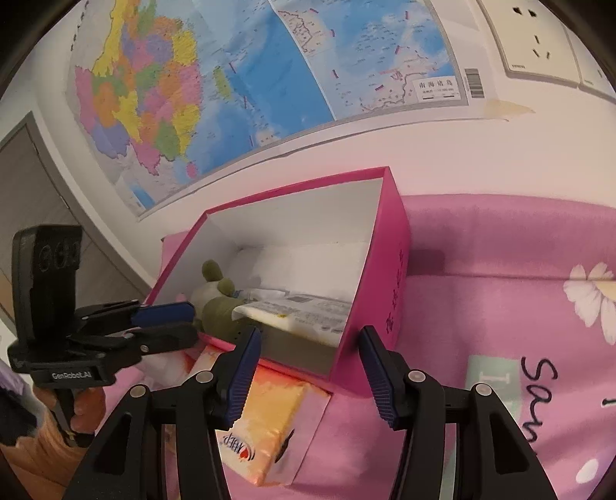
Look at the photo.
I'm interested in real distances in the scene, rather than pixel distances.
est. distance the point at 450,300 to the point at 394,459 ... 14.3 cm.
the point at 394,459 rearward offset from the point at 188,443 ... 7.9 cm.
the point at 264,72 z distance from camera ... 18.0 cm.
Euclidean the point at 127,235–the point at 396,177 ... 116.7 cm.
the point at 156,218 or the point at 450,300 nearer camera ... The point at 450,300.
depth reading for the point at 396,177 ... 23.2 cm.
